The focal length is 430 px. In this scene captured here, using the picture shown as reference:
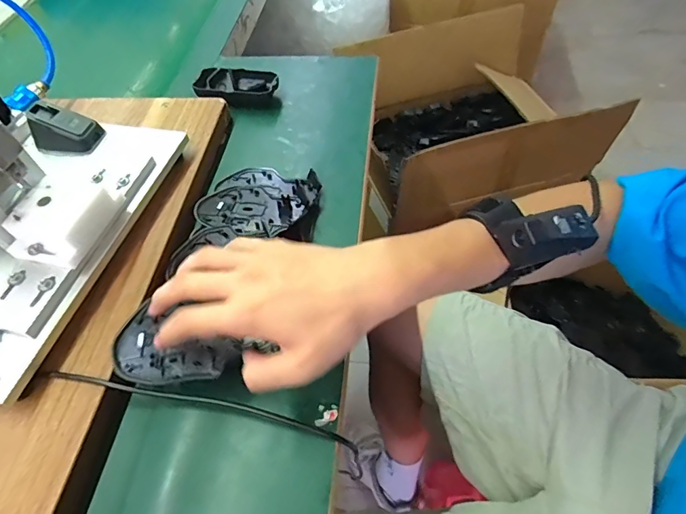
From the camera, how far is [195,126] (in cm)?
51.3

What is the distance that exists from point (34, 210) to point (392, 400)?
53.3 centimetres

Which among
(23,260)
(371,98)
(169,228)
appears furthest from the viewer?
(371,98)

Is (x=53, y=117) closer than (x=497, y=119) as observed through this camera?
Yes

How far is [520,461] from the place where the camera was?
48.9 centimetres

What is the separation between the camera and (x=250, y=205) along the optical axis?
44.9cm

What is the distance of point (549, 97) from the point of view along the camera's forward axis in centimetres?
195.3

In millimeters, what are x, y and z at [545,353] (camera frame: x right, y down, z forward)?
(242, 116, 514)

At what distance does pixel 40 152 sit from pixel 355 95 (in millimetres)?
373

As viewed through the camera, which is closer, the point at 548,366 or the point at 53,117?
the point at 53,117

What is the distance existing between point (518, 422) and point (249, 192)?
1.316 feet

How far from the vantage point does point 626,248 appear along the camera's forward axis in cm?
33.8

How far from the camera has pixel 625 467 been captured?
42.6 cm

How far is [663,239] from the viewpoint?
311mm

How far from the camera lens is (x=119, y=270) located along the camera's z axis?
389 mm

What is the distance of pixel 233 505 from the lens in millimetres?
309

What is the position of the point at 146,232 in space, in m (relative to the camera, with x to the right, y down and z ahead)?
(-0.192, -0.024, 0.416)

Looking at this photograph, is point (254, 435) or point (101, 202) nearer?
point (254, 435)

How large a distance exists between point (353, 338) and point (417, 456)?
1.780ft

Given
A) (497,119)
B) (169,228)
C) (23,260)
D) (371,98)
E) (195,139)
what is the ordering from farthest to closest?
1. (497,119)
2. (371,98)
3. (195,139)
4. (169,228)
5. (23,260)

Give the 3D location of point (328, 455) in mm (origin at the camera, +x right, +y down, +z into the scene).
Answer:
(-12, 152, 327)

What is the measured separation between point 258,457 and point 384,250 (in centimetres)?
18.5

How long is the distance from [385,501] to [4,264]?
76.2cm
